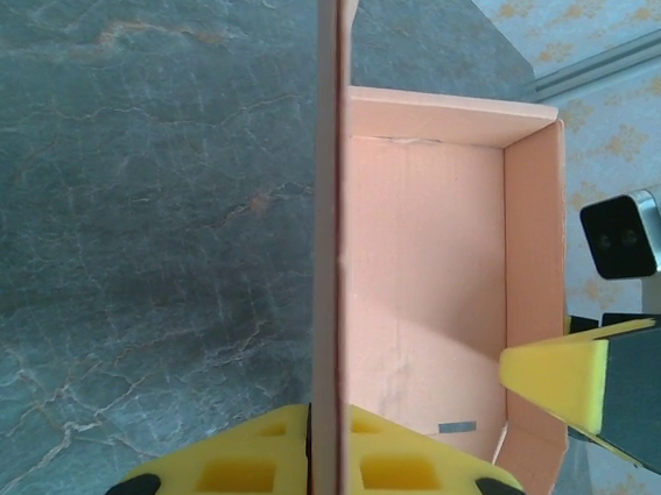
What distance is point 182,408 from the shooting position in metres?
0.214

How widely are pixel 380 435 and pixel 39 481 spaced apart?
16.1 centimetres

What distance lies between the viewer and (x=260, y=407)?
0.248m

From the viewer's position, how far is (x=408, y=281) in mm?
213

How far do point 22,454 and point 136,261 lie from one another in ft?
0.292

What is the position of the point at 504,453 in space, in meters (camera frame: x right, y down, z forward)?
(0.083, 0.098, 0.218)

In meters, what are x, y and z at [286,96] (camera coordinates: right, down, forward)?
(-0.030, -0.101, 0.307)

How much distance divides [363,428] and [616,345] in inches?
5.40

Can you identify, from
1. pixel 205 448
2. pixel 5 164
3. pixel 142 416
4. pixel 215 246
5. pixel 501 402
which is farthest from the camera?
pixel 215 246

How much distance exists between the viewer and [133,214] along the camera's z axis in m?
0.214

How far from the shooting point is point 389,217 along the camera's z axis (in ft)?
0.696

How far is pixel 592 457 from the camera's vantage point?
637mm

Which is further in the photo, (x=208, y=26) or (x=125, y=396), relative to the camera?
(x=208, y=26)

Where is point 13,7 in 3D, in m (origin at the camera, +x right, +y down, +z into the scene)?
(-0.135, -0.103, 0.190)

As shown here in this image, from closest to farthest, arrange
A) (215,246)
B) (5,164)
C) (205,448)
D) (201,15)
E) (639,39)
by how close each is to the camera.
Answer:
(205,448) < (5,164) < (215,246) < (201,15) < (639,39)

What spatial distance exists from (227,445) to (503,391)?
188 mm

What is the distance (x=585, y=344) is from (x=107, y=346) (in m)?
0.194

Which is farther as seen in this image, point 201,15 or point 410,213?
point 201,15

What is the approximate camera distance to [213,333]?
9.23 inches

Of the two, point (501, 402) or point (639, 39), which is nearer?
point (501, 402)

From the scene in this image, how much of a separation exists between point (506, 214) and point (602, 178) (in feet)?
1.939

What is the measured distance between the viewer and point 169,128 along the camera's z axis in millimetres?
237

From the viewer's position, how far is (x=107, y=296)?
198 mm
